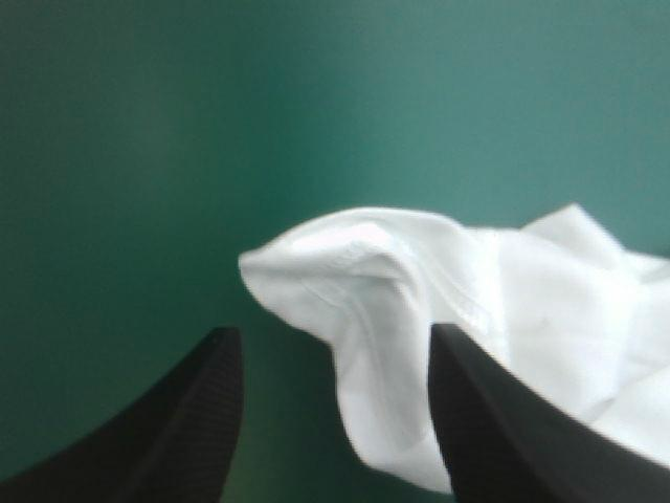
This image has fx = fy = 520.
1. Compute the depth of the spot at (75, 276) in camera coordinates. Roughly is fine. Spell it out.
two hundred twenty-one millimetres
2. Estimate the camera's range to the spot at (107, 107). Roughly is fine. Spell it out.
two hundred thirty millimetres
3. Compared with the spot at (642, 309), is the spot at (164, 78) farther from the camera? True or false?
true
